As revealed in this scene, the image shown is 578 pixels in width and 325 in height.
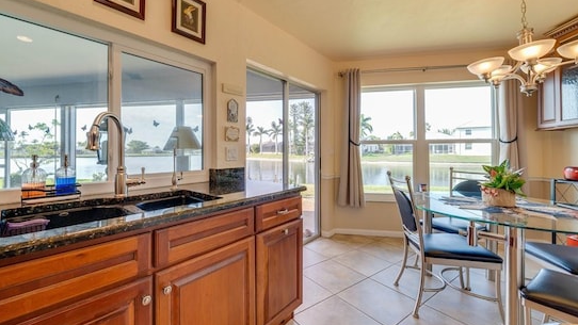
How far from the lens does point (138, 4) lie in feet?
4.96

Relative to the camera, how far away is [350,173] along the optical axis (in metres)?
3.68

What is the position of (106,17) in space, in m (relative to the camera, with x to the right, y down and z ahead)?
(-1.02, -0.81, 1.39)

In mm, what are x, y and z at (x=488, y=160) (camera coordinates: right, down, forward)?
(2576, -35, 3644)

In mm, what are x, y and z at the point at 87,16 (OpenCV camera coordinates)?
(-1070, -776, 1318)

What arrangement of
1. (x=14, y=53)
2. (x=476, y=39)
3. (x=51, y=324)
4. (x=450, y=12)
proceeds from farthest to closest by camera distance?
(x=476, y=39)
(x=450, y=12)
(x=14, y=53)
(x=51, y=324)

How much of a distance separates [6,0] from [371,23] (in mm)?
2715

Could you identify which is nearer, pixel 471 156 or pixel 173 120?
pixel 173 120

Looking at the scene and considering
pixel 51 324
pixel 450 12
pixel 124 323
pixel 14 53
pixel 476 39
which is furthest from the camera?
pixel 476 39

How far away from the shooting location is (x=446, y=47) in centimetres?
336

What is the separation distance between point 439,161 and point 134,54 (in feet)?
12.2

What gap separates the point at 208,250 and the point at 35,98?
46.7 inches

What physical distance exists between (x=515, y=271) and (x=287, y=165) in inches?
85.7

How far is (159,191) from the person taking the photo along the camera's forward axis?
161 cm

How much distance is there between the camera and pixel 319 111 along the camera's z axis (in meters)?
3.71

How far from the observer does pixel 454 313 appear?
206cm

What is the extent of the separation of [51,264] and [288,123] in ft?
8.82

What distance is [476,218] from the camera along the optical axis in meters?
1.67

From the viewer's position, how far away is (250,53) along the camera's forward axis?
2373mm

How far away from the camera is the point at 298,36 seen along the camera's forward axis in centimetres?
295

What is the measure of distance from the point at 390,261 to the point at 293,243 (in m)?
1.62

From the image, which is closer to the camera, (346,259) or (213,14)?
(213,14)

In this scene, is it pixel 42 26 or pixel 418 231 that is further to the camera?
pixel 418 231
